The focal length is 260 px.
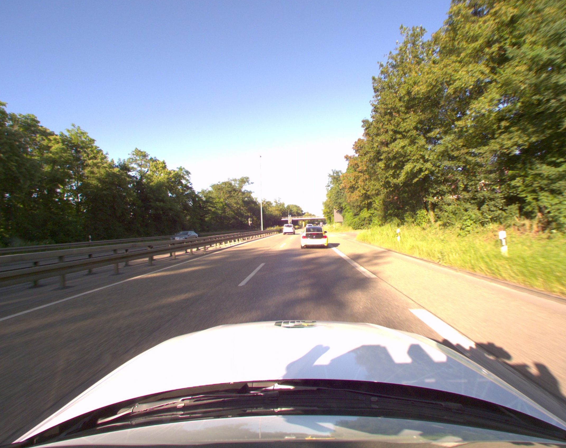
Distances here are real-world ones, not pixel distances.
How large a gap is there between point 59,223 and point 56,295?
2511 cm

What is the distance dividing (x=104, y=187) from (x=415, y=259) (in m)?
31.5

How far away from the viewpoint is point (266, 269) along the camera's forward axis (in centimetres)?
917

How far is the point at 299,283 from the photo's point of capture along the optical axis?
22.6 feet

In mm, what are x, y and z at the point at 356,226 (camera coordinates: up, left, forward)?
(-411, -12694, 43387)

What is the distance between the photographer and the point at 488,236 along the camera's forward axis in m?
11.2

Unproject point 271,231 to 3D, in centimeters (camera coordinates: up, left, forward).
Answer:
(-131, 198, 4540)

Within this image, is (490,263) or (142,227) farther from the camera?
(142,227)

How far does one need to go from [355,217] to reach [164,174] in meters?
33.6

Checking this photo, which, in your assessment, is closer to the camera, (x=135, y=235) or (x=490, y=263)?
(x=490, y=263)

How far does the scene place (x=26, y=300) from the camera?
594 cm

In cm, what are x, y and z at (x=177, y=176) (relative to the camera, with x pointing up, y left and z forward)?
(836, 1866, 4589)

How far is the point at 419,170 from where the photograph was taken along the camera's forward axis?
15.2m

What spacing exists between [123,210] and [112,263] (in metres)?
28.4

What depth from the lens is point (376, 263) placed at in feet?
32.9

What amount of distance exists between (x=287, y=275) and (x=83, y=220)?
95.6 feet

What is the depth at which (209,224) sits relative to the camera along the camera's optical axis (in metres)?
63.0

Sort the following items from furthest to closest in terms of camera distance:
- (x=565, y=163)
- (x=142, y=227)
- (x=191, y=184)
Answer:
1. (x=191, y=184)
2. (x=142, y=227)
3. (x=565, y=163)

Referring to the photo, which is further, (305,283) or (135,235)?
(135,235)

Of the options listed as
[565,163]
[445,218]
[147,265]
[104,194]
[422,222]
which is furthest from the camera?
[104,194]

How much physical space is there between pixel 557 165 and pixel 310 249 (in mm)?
11885

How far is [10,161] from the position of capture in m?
19.2

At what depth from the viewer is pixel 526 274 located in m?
5.56
